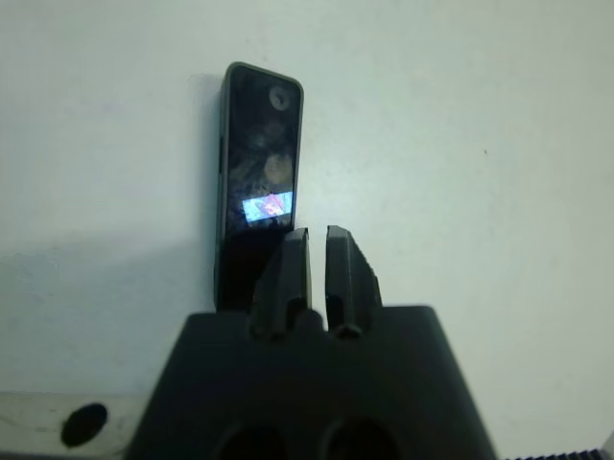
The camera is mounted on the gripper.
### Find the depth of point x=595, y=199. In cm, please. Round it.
27 cm

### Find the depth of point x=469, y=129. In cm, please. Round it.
18 cm

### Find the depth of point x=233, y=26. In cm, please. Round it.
11 cm

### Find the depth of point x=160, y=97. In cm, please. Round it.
10 cm

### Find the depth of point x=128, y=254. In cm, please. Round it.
10 cm

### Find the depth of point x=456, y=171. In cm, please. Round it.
18 cm

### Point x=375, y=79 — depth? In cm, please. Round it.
14 cm

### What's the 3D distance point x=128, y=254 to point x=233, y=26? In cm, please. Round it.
9 cm

